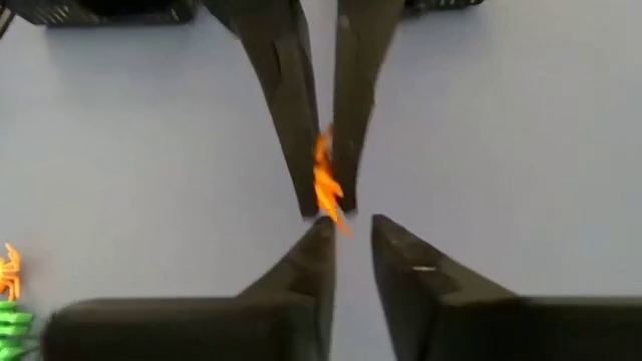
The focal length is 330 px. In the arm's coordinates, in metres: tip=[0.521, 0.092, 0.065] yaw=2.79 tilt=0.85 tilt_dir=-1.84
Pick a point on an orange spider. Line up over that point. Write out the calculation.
Orange spider: pixel (328, 190)
Going straight down, the gripper lands at: (351, 272)
Gap right in the picture ≈ -0.006 m
Gap up in the picture ≈ 0.010 m
Picture right, in the arm's axes = (cos(yaw), sin(yaw)) = (cos(2.79), sin(2.79)) = (-0.939, 0.344)
Picture up, in the arm's axes = (-sin(yaw), cos(yaw)) = (-0.344, -0.939)
Move = gap right × picture right + gap up × picture up = -0.006 × (-0.939, 0.344) + 0.010 × (-0.344, -0.939) = (0.002, -0.011) m
Target = tip + move = (0.521, 0.092) + (0.002, -0.011) = (0.523, 0.081) m
Length of the move = √(0.002² + (-0.011)²) = 0.011 m
Lined up before the move (within 0.02 m)? 0.011 < 0.02, so yes
